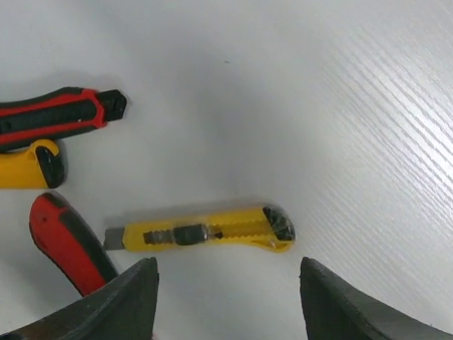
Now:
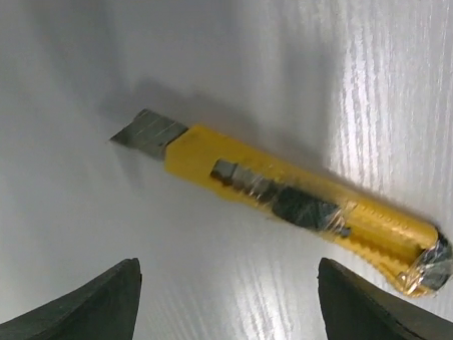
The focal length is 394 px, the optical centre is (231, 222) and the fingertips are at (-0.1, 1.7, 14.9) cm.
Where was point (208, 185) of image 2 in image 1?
[147, 248]
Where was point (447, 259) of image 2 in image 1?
[279, 217]
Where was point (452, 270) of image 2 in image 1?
[287, 222]
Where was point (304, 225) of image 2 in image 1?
[195, 242]
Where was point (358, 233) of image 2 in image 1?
[224, 231]
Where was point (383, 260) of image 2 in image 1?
[250, 238]
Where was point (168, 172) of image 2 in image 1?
[130, 252]
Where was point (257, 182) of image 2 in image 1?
[161, 234]
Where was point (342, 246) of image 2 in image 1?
[224, 242]
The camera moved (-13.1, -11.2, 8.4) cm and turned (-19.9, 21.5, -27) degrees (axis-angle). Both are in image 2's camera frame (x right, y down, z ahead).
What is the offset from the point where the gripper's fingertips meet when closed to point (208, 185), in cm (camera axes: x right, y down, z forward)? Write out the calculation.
Same point in image 1: (147, 248)
Lens distortion: small
Corrected for the turn = (147, 248) rotated by (19.9, -21.5, 27) degrees = (-4, 11)
Shift in x = -4 - 208 = -212 px
Pixels from centre = -4 - 231 = -235 px
Depth = (focal length * move right - pixels from centre * move ahead) / shift = (394 * (-13.1) - (-235) * 8.4) / (-212) = (-5161.4 - (-1974)) / (-212) = -3187.4 / (-212) = 15.0 cm
Right of the camera = (x - centre x) * depth / focal length = (208 - 231) * 15.0 / 394 = -0.9 cm
Down from the camera = (y - centre y) * depth / focal length = (185 - 222) * 15.0 / 394 = -1.4 cm
From the fingertips = (right, down, depth) - fingertips = (-0.9, -1.4, 15.0) - (-0.1, 1.7, 14.9) = (-0.8, -3.1, 0.1) cm
Between the fingers? no
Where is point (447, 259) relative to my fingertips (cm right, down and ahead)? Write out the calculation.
Same point in image 1: (279, 217)
Lens distortion: small
Corrected for the turn = (279, 217) rotated by (19.9, -21.5, 27) degrees = (163, 64)
Shift in x = 163 - 447 = -284 px
Pixels from centre = 163 - 231 = -68 px
Depth = (focal length * move right - pixels from centre * move ahead) / shift = (394 * (-13.1) - (-68) * 8.4) / (-284) = (-5161.4 - (-571.2)) / (-284) = -4590.2 / (-284) = 16.2 cm
Right of the camera = (x - centre x) * depth / focal length = (447 - 231) * 16.2 / 394 = 8.9 cm
Down from the camera = (y - centre y) * depth / focal length = (259 - 222) * 16.2 / 394 = 1.5 cm
From the fingertips = (right, down, depth) - fingertips = (8.9, 1.5, 16.2) - (-0.1, 1.7, 14.9) = (9.0, -0.2, 1.3) cm
Between the fingers? no
